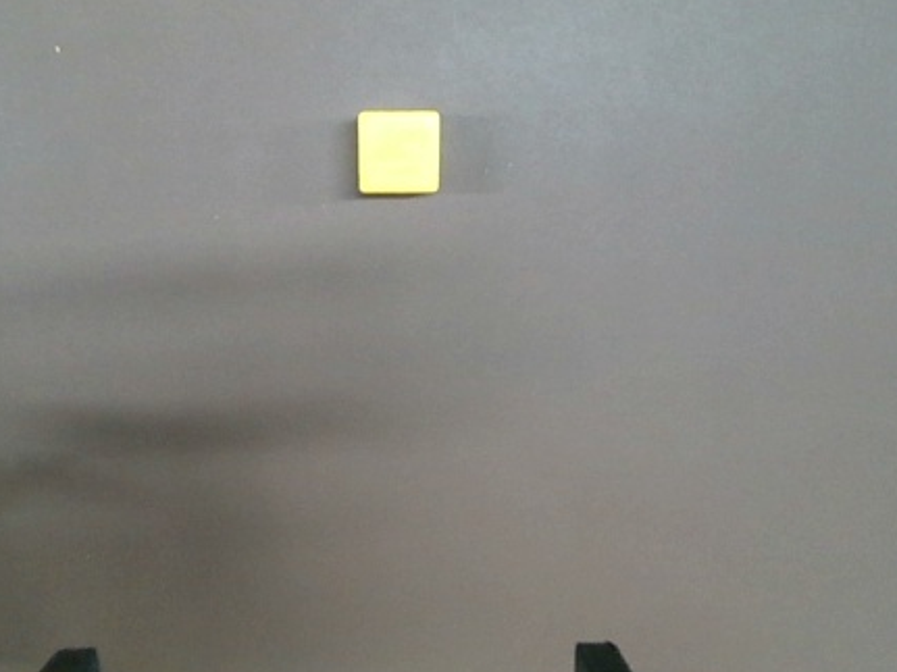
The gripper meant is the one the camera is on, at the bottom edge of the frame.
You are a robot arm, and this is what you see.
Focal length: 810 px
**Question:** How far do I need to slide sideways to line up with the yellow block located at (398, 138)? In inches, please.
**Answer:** 0.7 inches right, roughly.

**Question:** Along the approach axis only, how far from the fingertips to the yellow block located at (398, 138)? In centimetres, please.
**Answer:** 36.3 centimetres.

